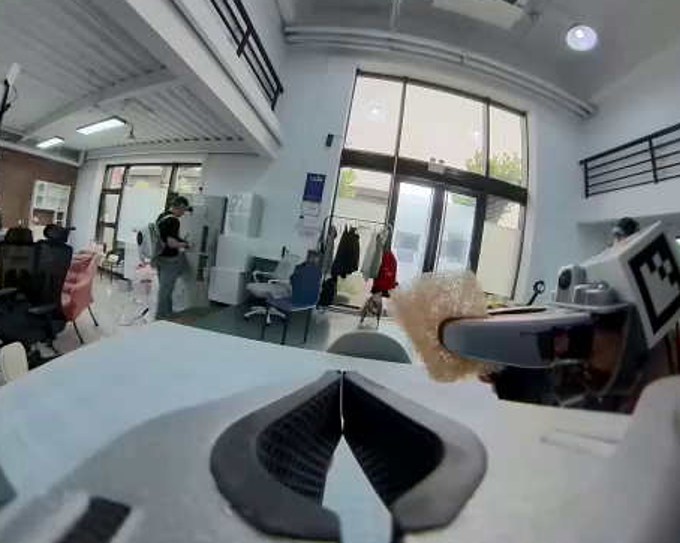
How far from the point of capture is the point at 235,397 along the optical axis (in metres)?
0.43

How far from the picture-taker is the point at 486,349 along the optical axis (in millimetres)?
127

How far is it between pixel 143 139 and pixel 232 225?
2.91m

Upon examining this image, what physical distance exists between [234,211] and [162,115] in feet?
6.24

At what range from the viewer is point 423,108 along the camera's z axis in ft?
11.69

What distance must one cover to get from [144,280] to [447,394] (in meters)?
4.85

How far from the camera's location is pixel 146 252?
250.8 cm

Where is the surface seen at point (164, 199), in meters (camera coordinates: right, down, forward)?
(-3.616, -1.437, 3.794)

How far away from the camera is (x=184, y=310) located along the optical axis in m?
3.01

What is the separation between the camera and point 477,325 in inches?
5.32

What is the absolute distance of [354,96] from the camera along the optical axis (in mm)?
3571

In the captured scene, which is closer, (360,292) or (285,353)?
(285,353)

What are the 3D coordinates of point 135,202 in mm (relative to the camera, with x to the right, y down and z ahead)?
(-4425, -1434, 3740)

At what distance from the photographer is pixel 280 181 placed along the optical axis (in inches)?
137.02

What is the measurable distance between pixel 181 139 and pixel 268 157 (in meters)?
1.92

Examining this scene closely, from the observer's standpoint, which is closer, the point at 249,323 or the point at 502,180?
the point at 249,323

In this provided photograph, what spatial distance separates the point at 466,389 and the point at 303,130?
4.09 metres

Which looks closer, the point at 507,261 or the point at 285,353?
the point at 285,353

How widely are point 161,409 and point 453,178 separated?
4438mm

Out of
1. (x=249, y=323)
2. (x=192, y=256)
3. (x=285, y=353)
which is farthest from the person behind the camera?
(x=192, y=256)

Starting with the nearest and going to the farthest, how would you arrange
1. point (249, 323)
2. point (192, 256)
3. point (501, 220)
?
point (249, 323)
point (192, 256)
point (501, 220)

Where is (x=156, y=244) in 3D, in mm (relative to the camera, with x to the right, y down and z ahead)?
(-2419, -329, 2477)

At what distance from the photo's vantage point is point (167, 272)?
2.68m
